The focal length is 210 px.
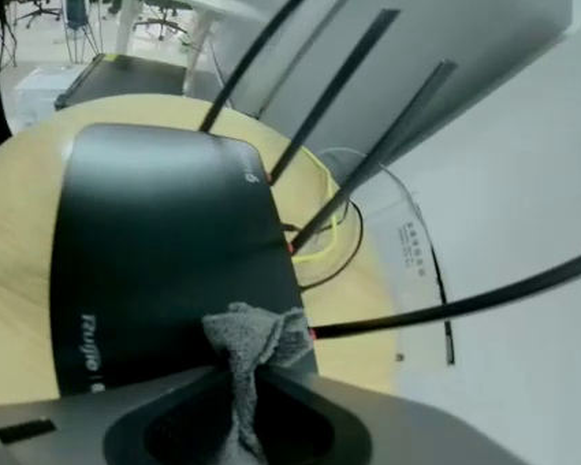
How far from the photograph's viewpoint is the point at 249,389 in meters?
0.086

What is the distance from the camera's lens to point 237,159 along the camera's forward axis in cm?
19.6

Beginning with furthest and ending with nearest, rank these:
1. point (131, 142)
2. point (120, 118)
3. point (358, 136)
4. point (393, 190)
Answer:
point (358, 136), point (393, 190), point (120, 118), point (131, 142)

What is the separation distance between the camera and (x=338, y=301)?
0.880 feet

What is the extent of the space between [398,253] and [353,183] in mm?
298

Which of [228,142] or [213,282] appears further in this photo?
[228,142]

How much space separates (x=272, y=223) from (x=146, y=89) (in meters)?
0.739

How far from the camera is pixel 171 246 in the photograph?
122 millimetres

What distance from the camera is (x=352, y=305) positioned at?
0.282 meters

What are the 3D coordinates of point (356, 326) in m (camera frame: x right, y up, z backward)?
(0.052, -0.069, -0.146)

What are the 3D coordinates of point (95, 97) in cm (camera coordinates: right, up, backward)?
(-54.9, 43.6, -39.9)

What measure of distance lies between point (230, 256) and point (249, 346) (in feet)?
0.233

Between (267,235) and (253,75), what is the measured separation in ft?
1.054

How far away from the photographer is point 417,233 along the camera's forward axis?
14.92 inches

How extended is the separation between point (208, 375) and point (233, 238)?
3.92 inches

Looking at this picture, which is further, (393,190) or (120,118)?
(393,190)

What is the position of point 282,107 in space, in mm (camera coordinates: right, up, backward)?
(-9, 257, -402)

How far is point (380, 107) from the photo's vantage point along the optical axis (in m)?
0.471

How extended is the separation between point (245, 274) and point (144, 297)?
7.3cm

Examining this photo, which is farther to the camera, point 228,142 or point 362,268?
point 362,268

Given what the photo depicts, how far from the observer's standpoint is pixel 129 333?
0.084 m

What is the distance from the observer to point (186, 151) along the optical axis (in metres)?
0.164

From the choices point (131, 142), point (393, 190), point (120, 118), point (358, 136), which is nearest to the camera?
point (131, 142)
